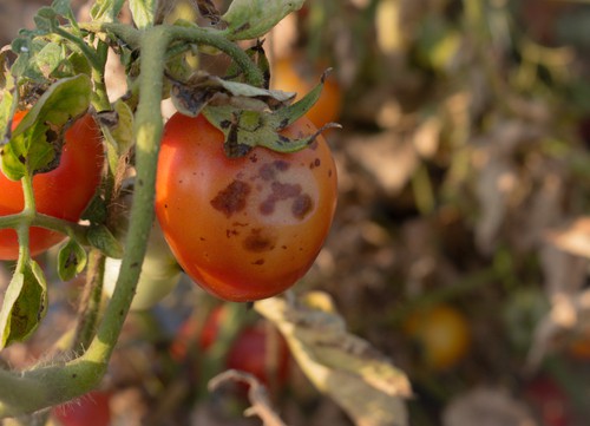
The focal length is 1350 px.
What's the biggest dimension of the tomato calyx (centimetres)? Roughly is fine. roughly 5 centimeters
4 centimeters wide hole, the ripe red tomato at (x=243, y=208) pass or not no
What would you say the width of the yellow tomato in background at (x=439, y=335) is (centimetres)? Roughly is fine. roughly 5 centimeters
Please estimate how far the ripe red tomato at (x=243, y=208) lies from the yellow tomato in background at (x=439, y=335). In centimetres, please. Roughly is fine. roughly 54 centimeters
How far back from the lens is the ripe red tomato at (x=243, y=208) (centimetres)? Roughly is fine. roughly 43 centimeters
